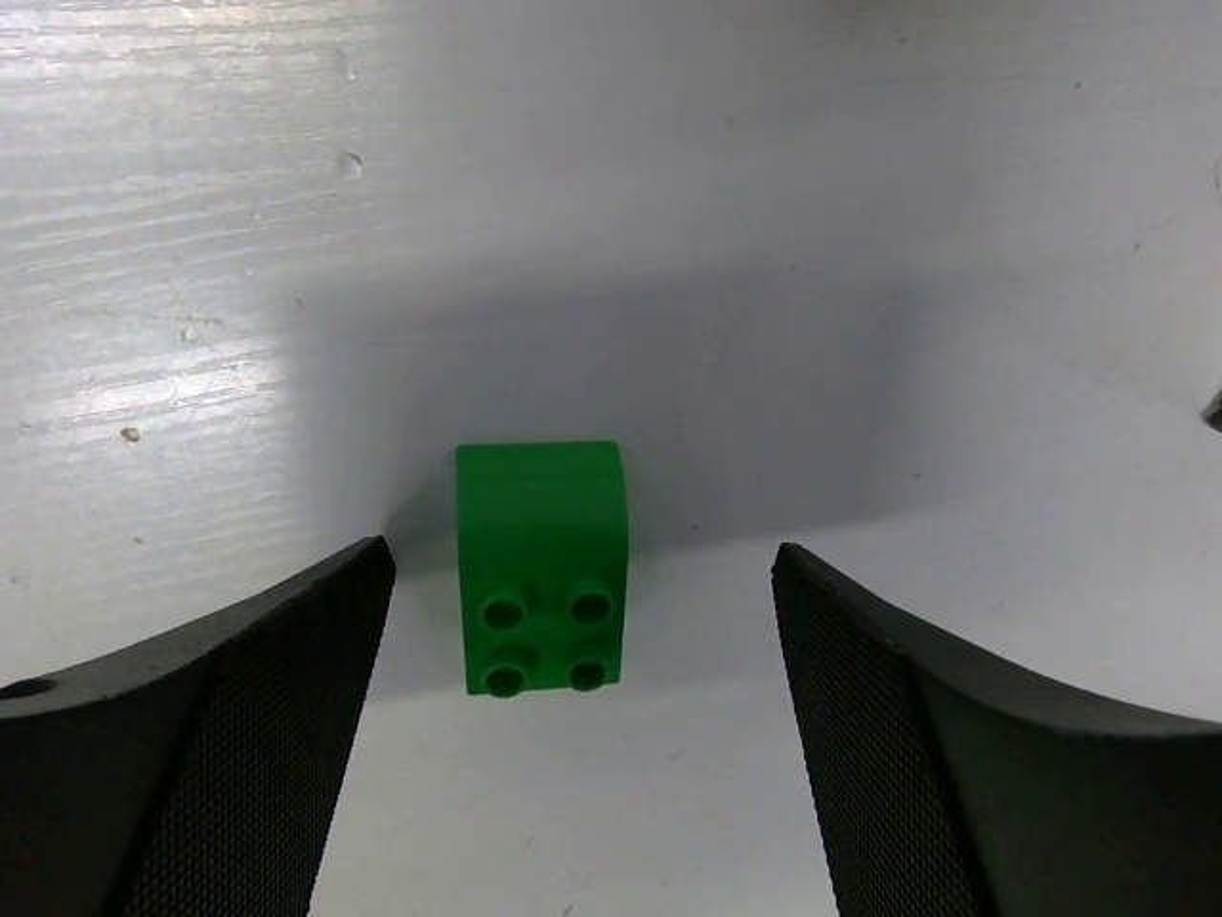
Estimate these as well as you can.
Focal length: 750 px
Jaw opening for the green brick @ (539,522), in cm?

3.0

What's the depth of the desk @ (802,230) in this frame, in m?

0.136

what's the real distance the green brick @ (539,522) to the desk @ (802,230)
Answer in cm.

7.1

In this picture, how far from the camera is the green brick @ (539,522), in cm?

13.0

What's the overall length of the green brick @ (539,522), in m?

0.049

